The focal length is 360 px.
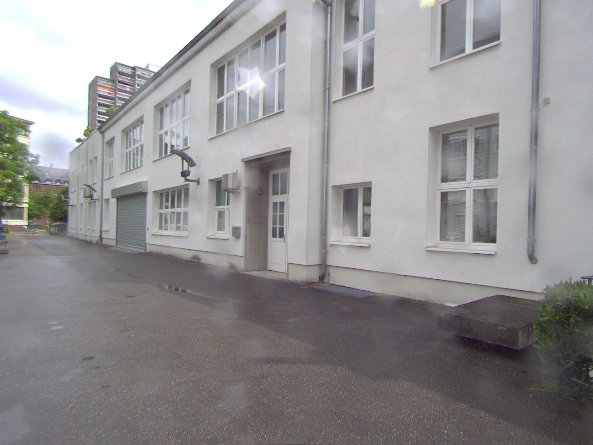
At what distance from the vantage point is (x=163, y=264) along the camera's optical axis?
506 inches

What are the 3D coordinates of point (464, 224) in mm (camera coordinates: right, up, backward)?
(3323, -29, -7234)

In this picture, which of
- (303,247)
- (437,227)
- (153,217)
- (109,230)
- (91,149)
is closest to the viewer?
(437,227)

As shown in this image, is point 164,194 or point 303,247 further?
point 164,194

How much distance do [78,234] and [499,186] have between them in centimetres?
3720

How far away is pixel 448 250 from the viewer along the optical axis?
708cm

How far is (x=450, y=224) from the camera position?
858 centimetres

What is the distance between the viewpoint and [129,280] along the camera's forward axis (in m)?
9.49

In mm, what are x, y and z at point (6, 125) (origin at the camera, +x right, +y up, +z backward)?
(-35658, 11467, -44998)

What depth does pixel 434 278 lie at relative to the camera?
24.0 ft

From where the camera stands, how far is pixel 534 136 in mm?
5948

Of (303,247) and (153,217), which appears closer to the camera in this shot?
(303,247)

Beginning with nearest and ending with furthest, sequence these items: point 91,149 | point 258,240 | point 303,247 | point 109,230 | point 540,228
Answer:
point 540,228
point 303,247
point 258,240
point 109,230
point 91,149

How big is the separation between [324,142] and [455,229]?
3853 mm

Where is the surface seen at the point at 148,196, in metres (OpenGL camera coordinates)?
(-7.84, 1.32, -19.32)

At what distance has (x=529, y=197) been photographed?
5.97 m

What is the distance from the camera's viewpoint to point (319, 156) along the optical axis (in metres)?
9.82

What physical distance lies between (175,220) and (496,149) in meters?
17.7

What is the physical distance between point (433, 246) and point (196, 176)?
1020cm

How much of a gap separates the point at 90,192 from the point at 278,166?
22.2 meters

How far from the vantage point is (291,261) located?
9.91m

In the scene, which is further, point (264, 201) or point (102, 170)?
point (102, 170)

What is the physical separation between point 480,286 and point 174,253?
43.5 ft
